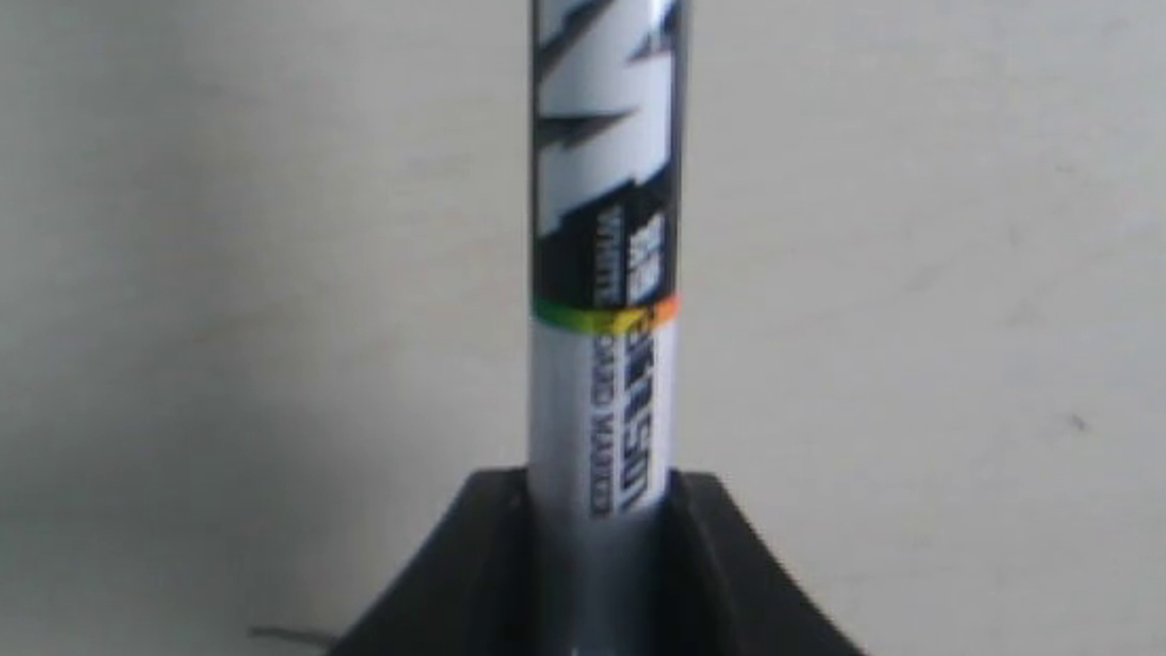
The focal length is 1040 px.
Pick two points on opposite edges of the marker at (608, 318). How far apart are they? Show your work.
True size ~ 1.3 cm
Edge pixels: (532, 318), (676, 319)
Size in the image = sqrt((676 - 532)**2 + (319 - 318)**2) = 144 px
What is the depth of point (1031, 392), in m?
0.147
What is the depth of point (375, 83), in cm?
12.5
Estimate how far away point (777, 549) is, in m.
0.150
